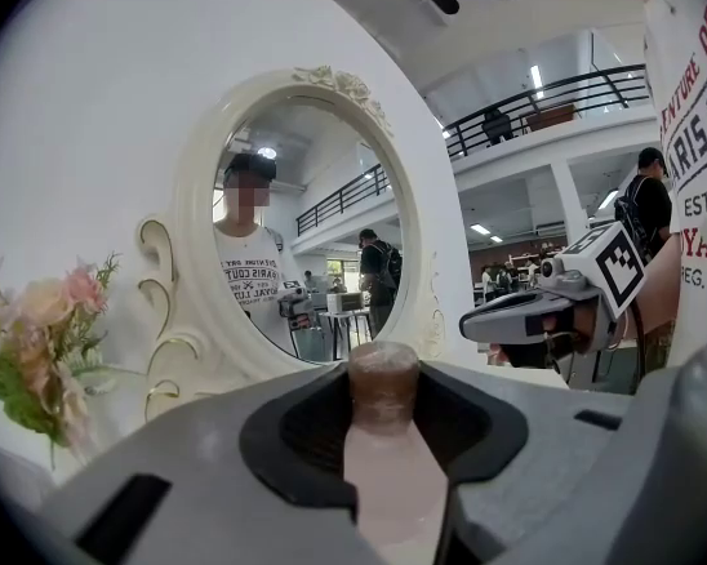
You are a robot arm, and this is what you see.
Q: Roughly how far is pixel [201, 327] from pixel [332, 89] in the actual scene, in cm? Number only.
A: 50.4
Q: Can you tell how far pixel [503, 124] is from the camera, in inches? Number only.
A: 78.2
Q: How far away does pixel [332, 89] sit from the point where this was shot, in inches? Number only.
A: 12.5
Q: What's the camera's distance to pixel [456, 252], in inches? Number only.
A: 29.7
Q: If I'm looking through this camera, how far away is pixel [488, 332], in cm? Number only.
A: 16.0
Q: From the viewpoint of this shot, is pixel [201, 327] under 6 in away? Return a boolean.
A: False
